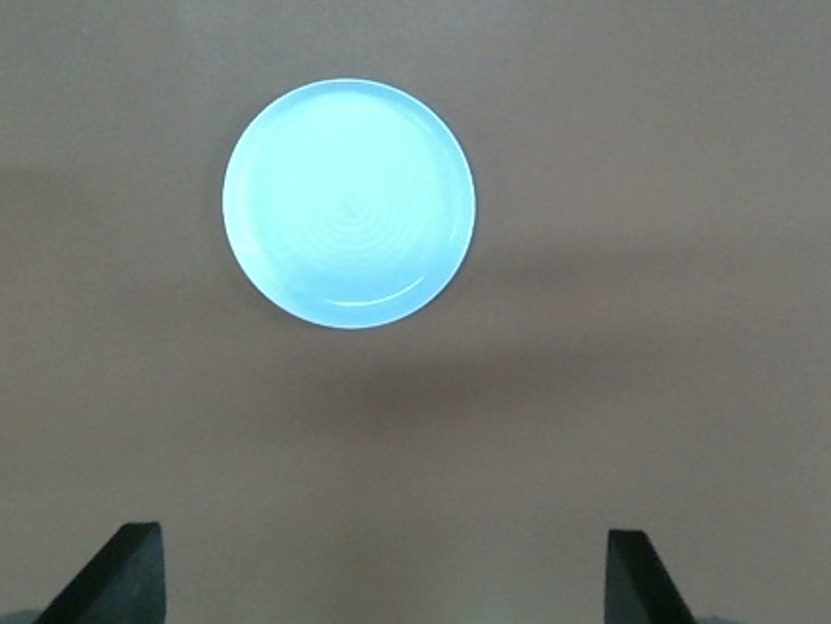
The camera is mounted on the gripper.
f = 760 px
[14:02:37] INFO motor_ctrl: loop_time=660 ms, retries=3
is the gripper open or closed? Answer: it's open, with its two fingers wide apart.
Say the move that gets the fingers lined up with the pale blue plate located at (350,203). Give it in centimetres. Answer: Correction is 5.4 centimeters to the left and 6.4 centimeters up.
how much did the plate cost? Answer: can't tell from the photo
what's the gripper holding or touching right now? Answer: nothing that i can see
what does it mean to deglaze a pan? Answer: loosening the browned bits with liquid
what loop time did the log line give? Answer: the log gives a loop time of 660 ms.
